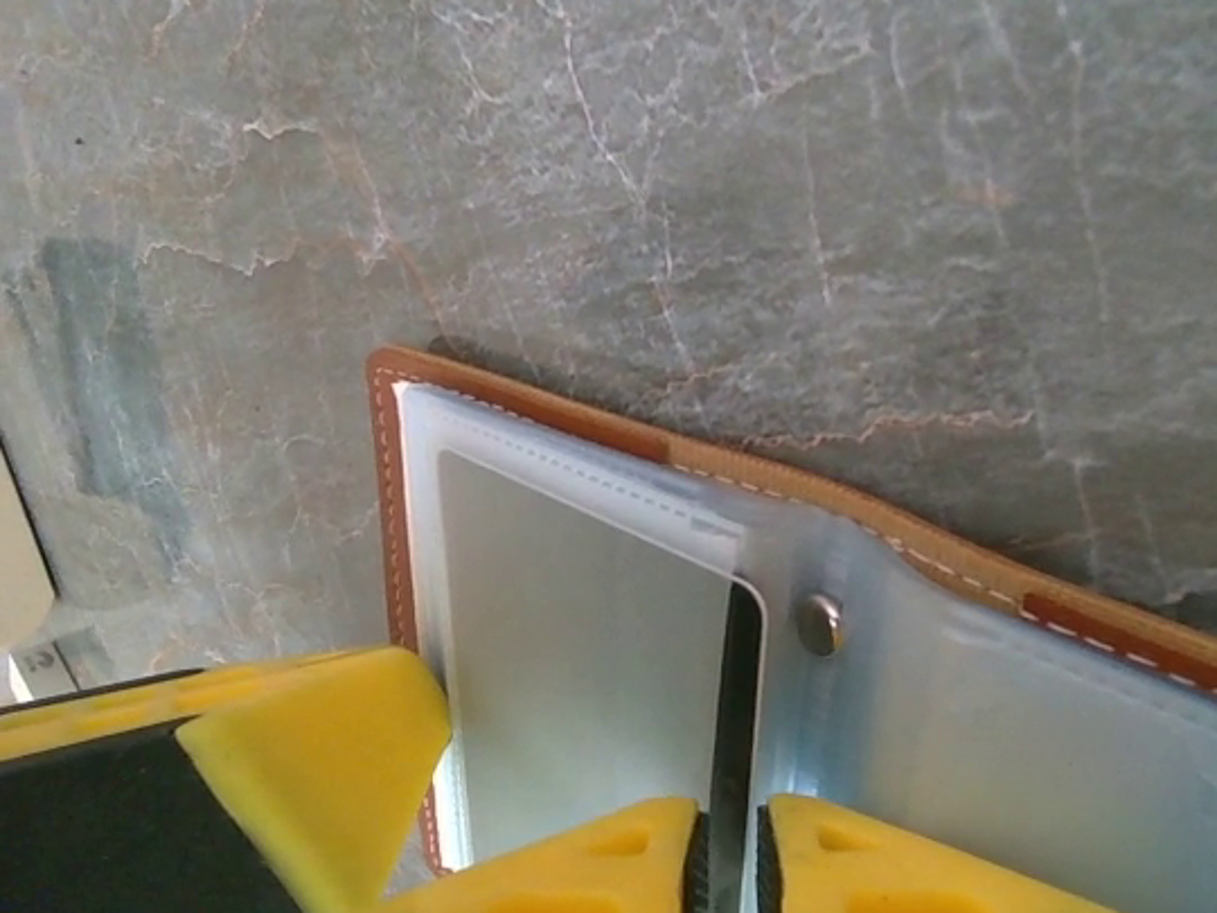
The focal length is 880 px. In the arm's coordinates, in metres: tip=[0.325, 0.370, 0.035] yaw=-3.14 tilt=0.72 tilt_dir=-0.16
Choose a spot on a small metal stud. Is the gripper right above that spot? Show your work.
Small metal stud: at (825, 623)
Where the gripper would land: (743, 826)
Offset right in the picture ≈ 0.009 m
Offset up in the picture ≈ 0.027 m
Picture right, in the arm's axes = (cos(yaw), sin(yaw)) = (cos(-3.14), sin(-3.14)) = (-1.000, -0.002)
Picture up, in the arm's axes = (-sin(yaw), cos(yaw)) = (0.002, -1.000)
Move = offset right × picture right + offset up × picture up = 0.009 × (-1.000, -0.002) + 0.027 × (0.002, -1.000) = (-0.009, -0.027) m
Target = tip + move = (0.325, 0.370) + (-0.009, -0.027) = (0.316, 0.343) m
Distance to move = √((-0.009)² + (-0.027)²) = 0.028 m
Lined up (within 0.02 m)? 0.028 ≥ 0.02, so no
